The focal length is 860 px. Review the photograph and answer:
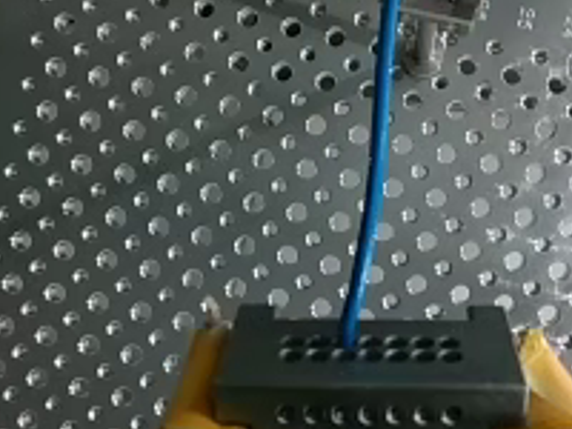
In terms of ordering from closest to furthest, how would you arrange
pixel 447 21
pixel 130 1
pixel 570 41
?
pixel 447 21
pixel 570 41
pixel 130 1

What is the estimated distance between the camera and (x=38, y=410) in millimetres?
405

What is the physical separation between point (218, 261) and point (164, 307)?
1.28 inches

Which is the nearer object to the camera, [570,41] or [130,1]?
[570,41]

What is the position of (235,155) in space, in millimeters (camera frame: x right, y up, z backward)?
(-22, 26, -391)

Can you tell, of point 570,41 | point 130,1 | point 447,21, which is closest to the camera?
point 447,21

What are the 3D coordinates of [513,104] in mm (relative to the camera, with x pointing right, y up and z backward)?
(100, 49, -374)

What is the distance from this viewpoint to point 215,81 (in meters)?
0.391

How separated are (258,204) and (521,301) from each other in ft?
0.412

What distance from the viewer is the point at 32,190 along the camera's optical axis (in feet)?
1.322

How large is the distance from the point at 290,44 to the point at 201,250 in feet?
0.330

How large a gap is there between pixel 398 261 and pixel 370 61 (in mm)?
90

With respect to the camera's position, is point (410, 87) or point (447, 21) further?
point (410, 87)

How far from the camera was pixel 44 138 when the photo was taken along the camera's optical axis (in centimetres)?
40.2

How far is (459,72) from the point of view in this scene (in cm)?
37.7

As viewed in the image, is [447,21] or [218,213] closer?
[447,21]

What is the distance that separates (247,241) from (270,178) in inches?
1.19

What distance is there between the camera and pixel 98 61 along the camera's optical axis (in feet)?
1.306

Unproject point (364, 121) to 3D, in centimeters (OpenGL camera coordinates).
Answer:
(3.5, 4.1, -38.2)

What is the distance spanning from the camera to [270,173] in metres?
0.389

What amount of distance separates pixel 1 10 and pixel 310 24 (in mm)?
139

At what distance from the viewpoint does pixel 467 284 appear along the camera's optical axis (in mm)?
378

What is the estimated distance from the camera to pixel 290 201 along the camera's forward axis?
1.272 feet
